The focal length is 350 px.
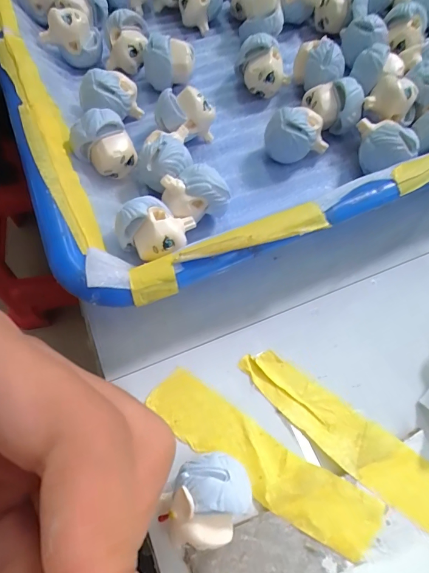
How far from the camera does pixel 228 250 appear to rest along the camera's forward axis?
121mm

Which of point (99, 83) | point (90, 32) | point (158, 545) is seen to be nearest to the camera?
point (158, 545)

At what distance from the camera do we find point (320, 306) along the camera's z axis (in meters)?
0.148

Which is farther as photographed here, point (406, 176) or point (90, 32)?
point (90, 32)

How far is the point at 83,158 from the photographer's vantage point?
154 mm

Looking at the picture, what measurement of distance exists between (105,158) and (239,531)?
5.68 inches

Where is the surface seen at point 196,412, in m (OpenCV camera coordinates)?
(-0.006, 0.045, 0.128)

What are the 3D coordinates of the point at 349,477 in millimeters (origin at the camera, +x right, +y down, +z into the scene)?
(45, 64, 119)

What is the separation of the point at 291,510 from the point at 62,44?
0.777 ft

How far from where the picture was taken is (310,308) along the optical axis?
147 millimetres

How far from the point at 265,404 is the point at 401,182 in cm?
10.0

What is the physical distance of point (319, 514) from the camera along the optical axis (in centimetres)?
11.4

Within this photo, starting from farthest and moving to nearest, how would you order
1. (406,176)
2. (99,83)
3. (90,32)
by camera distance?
1. (90,32)
2. (99,83)
3. (406,176)

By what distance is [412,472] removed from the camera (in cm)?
12.0

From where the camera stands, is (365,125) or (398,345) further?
(365,125)

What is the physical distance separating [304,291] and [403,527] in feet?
0.282

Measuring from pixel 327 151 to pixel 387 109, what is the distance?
1.23 inches

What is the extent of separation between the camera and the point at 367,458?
0.122 metres

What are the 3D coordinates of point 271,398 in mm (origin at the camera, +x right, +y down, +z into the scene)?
(21, 42, 133)

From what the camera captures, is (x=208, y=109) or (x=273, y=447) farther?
(x=208, y=109)

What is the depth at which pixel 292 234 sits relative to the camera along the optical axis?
0.410 feet

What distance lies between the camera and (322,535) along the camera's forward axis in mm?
113

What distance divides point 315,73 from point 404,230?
3.47 inches
